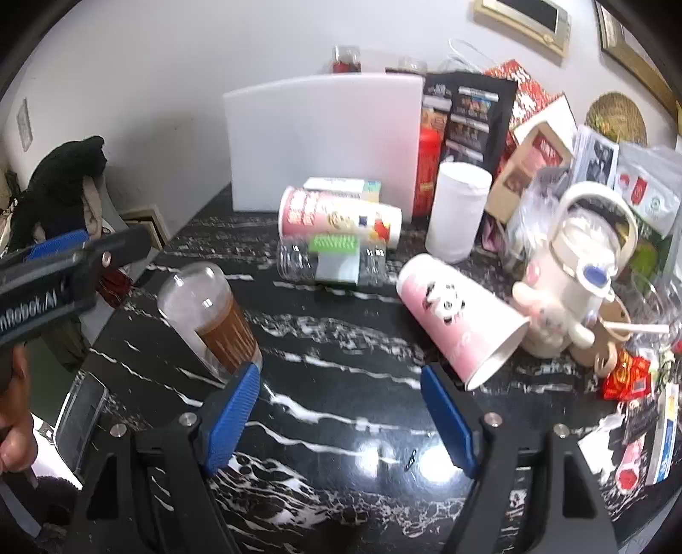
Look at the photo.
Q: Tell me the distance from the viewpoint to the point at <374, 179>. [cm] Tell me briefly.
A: From where the picture was taken, the point at <374, 179> is about 39.7 cm away.
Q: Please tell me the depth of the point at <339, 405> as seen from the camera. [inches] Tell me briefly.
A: The point at <339, 405> sits 9.3 in from the camera.
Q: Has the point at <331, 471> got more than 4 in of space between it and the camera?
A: Yes
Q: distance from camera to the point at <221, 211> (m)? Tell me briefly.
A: From the lens, the point at <221, 211> is about 0.513 m away.
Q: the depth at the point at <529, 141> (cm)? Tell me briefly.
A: From the viewpoint of this photo, the point at <529, 141> is 25.3 cm away.
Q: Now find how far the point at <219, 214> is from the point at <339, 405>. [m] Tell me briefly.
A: The point at <339, 405> and the point at <219, 214> are 0.462 m apart.
